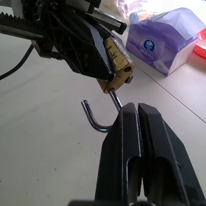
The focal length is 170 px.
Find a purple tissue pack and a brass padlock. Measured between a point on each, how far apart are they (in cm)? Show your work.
Purple tissue pack: at (166, 40), depth ≈ 32.6 cm
Brass padlock: at (117, 64), depth ≈ 9.7 cm
Difference in the image plane ≈ 13.7 cm
Depth difference = 32.6 − 9.7 = 22.9 cm
Total distance = √(difference in the image plane² + depth difference²) = √(13.7² + 22.9²) = 26.7 cm
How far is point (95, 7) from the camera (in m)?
0.131
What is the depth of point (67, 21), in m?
0.107
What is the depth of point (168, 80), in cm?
35.8
